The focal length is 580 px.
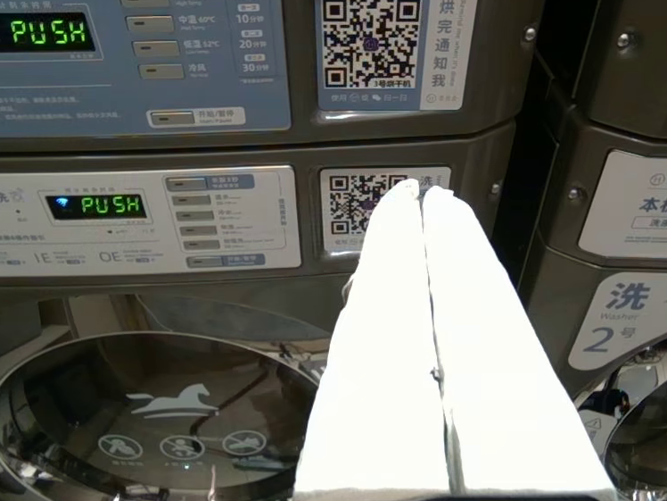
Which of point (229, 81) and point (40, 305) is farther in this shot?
point (40, 305)

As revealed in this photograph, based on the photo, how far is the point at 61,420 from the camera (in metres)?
0.703

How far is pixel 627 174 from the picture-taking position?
0.445m

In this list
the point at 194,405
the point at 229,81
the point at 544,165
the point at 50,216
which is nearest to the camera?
the point at 229,81

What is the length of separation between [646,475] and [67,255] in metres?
0.773

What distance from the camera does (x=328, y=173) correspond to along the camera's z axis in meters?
0.439

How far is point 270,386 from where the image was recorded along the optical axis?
655 millimetres

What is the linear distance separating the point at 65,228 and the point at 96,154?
0.257ft

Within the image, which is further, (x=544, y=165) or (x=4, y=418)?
(x=4, y=418)

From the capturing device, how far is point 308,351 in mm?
604

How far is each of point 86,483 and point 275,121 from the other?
0.607m

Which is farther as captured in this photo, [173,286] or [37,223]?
[173,286]

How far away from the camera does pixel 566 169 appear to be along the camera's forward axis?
1.559ft

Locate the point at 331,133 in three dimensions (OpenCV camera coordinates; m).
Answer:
(-0.001, -0.083, 0.413)

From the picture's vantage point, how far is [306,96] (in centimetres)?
39.3

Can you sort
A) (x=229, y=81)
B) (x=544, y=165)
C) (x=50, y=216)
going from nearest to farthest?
(x=229, y=81) < (x=50, y=216) < (x=544, y=165)

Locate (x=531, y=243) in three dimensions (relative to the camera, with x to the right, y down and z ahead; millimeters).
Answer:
(193, -7, 559)

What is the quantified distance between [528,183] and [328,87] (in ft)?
0.765

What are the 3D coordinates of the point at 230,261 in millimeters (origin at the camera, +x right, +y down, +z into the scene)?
(-85, 8, 490)

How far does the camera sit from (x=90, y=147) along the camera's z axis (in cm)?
41.0

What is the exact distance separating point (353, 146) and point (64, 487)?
0.625m

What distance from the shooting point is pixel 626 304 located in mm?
543

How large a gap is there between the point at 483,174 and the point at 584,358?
0.879 feet
